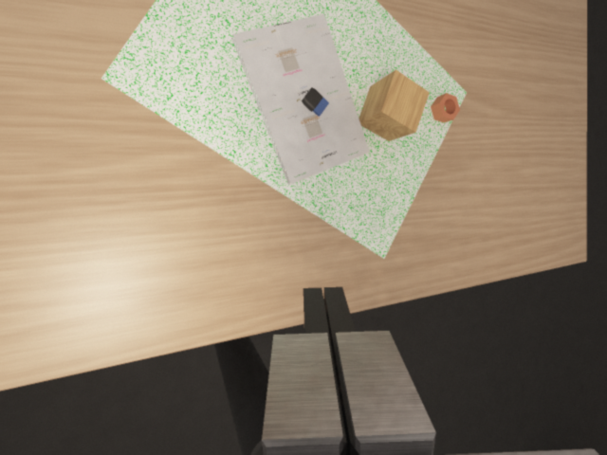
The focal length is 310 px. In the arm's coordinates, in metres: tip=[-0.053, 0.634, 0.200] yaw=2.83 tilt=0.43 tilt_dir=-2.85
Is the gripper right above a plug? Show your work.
Plug: pixel (315, 101)
Going straight down, the gripper lands at: (232, 245)
Error right in the image ≈ 0.115 m
Error up in the image ≈ 0.190 m
Image right, in the arm's axes = (cos(yaw), sin(yaw)) = (cos(2.83), sin(2.83)) = (-0.952, 0.307)
Image up, in the arm's axes = (-sin(yaw), cos(yaw)) = (-0.307, -0.952)
Move = error right × image right + error up × image up = 0.115 × (-0.952, 0.307) + 0.190 × (-0.307, -0.952) = (-0.168, -0.146) m
Goal = tip + move = (-0.053, 0.634) + (-0.168, -0.146) = (-0.221, 0.488) m
Length of the move = √((-0.168)² + (-0.146)²) = 0.223 m
Lined up (within 0.02 m)? 0.223 ≥ 0.02, so no
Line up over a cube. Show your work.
Cube: pixel (394, 106)
Going straight down, the gripper lands at: (232, 245)
Error right in the image ≈ 0.213 m
Error up in the image ≈ 0.180 m
Image right, in the arm's axes = (cos(yaw), sin(yaw)) = (cos(2.83), sin(2.83)) = (-0.952, 0.307)
Image up, in the arm's axes = (-sin(yaw), cos(yaw)) = (-0.307, -0.952)
Move = error right × image right + error up × image up = 0.213 × (-0.952, 0.307) + 0.180 × (-0.307, -0.952) = (-0.258, -0.106) m
Goal = tip + move = (-0.053, 0.634) + (-0.258, -0.106) = (-0.311, 0.528) m
Length of the move = √((-0.258)² + (-0.106)²) = 0.279 m
Already lined up (within 0.02 m)? 0.279 ≥ 0.02, so no
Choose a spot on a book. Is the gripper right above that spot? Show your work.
Book: pixel (283, 88)
Going straight down, the gripper lands at: (232, 245)
Error right in the image ≈ 0.074 m
Error up in the image ≈ 0.207 m
Image right, in the arm's axes = (cos(yaw), sin(yaw)) = (cos(2.83), sin(2.83)) = (-0.952, 0.307)
Image up, in the arm's axes = (-sin(yaw), cos(yaw)) = (-0.307, -0.952)
Move = error right × image right + error up × image up = 0.074 × (-0.952, 0.307) + 0.207 × (-0.307, -0.952) = (-0.134, -0.174) m
Goal = tip + move = (-0.053, 0.634) + (-0.134, -0.174) = (-0.187, 0.460) m
Length of the move = √((-0.134)² + (-0.174)²) = 0.220 m
Lined up (within 0.02 m)? 0.220 ≥ 0.02, so no
